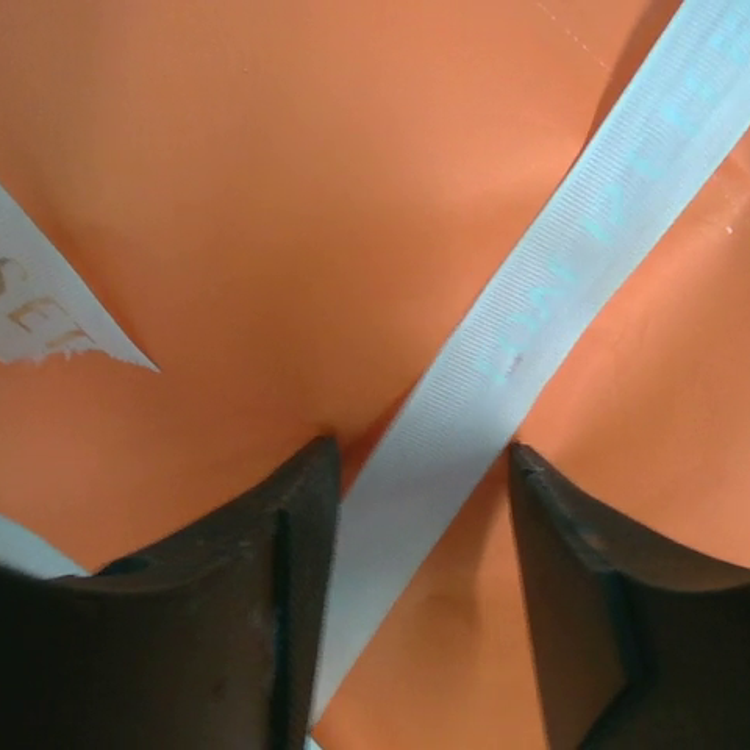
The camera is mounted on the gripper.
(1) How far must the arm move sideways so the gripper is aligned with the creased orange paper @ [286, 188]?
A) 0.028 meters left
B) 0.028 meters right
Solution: A)
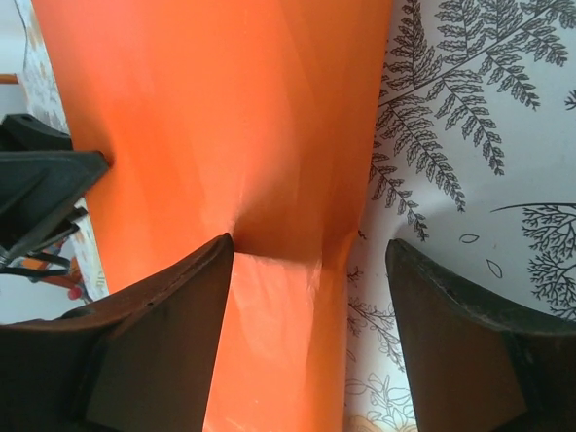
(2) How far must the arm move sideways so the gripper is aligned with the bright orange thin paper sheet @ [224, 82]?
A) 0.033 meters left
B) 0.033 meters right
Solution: A)
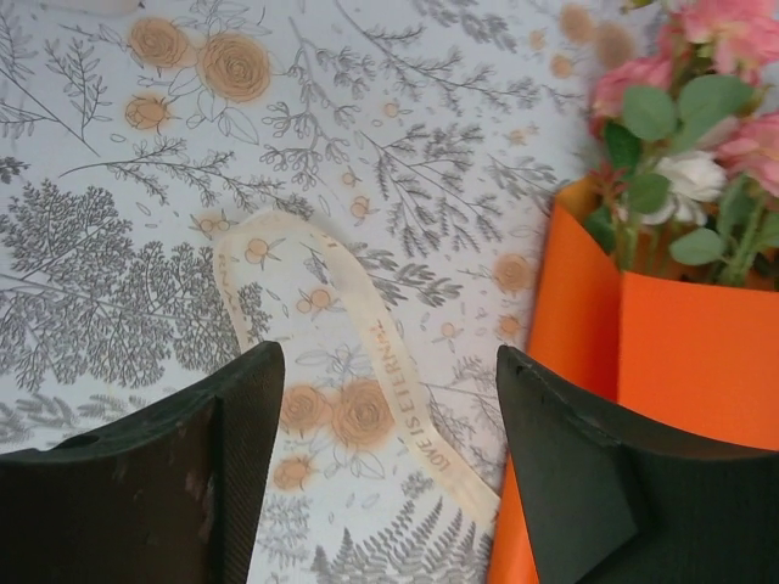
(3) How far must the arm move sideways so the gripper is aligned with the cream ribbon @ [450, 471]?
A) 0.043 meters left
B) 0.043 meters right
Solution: B)
